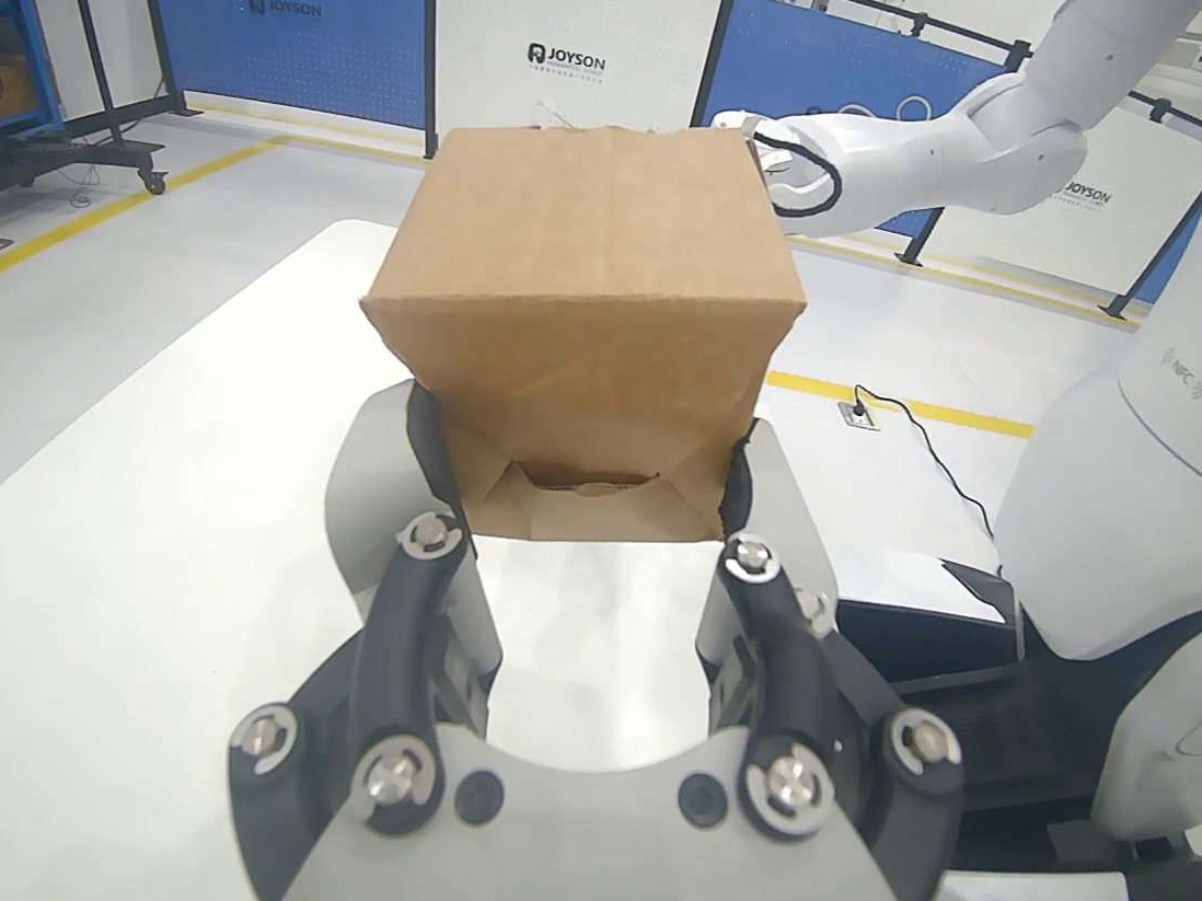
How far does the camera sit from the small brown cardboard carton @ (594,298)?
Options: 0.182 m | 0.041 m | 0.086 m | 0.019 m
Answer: 0.086 m
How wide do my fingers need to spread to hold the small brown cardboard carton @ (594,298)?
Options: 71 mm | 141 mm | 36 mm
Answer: 71 mm
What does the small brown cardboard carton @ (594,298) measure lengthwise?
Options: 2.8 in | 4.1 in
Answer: 4.1 in
